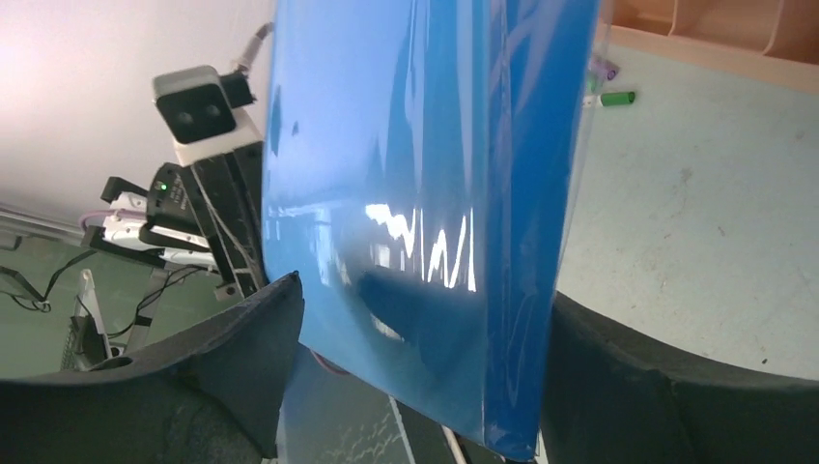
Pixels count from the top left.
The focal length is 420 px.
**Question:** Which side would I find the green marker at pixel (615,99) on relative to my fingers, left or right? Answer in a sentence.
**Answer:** To bring the tool in line with the green marker at pixel (615,99), nudge it right.

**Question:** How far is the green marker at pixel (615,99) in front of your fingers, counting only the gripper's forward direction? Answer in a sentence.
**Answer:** Along where the gripper points, the separation between its tips and the green marker at pixel (615,99) is 27.3 cm.

